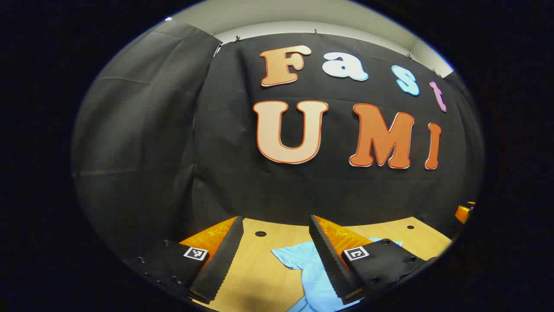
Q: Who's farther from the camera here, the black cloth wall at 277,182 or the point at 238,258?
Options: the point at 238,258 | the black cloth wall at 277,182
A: the black cloth wall at 277,182
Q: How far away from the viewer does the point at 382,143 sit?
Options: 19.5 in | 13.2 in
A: 19.5 in
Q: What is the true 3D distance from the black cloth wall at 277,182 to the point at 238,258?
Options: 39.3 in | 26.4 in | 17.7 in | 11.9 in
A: 17.7 in
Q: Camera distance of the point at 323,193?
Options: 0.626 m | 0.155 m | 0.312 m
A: 0.626 m
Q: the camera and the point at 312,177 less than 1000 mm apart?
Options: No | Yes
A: Yes
